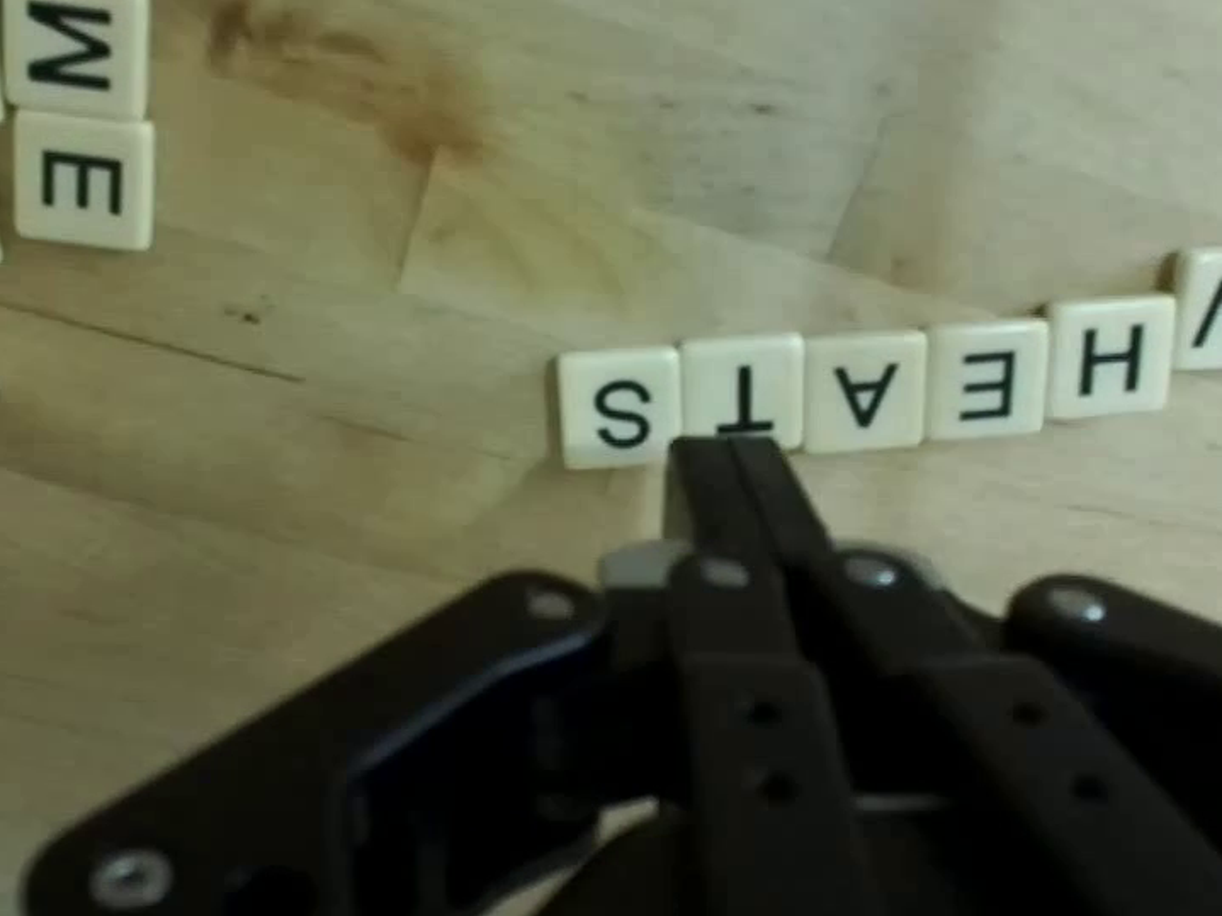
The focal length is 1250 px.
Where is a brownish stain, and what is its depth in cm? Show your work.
Position in the image: (327, 68)
Opposite edges: (213, 10), (481, 134)
Size in the image = √((481 − 213)² + (134 − 10)²) = 295 px
Actual size ≈ 4.0 cm
Depth = focal length × actual size / size in the image = 1250 × 4.0 / 295 = 16.9 cm
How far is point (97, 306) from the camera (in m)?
0.185
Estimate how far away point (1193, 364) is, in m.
0.189
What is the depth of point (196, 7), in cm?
16.9
